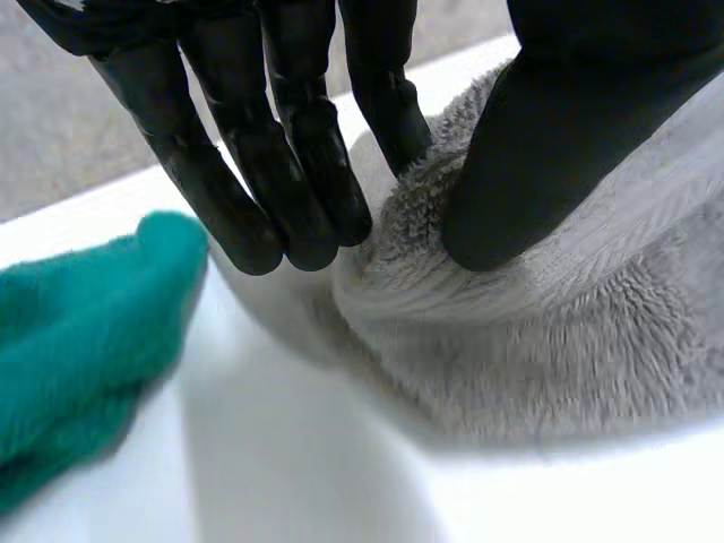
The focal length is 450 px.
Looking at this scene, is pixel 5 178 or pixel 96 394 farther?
pixel 5 178

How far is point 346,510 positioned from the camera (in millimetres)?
133

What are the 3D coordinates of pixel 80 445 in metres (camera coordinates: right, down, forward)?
(-0.100, 0.060, 0.155)

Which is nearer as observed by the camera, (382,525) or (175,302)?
(382,525)

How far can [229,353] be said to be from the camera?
0.649ft

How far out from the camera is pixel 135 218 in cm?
38.7

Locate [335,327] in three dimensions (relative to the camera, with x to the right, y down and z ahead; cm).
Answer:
(-1.2, 2.3, 19.5)

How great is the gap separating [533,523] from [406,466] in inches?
1.56

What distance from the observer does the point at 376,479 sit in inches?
5.49

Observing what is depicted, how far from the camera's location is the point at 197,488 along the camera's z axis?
5.79 inches

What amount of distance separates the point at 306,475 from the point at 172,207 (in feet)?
1.032

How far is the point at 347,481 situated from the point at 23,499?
0.112 meters

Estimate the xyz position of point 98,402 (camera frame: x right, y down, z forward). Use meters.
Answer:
(-0.097, 0.047, 0.162)

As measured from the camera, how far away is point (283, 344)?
19.5cm

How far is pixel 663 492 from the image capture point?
0.131 metres

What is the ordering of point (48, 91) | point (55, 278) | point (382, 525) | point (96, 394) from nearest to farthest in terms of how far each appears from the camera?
point (382, 525)
point (96, 394)
point (55, 278)
point (48, 91)

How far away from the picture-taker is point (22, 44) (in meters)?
0.425

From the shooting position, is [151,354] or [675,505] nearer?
[675,505]

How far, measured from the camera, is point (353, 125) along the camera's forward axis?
459mm

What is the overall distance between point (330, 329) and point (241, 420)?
5.2cm

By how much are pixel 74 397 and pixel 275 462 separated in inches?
2.93

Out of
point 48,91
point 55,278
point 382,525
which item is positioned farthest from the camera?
point 48,91

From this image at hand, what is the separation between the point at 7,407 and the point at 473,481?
15.0 cm
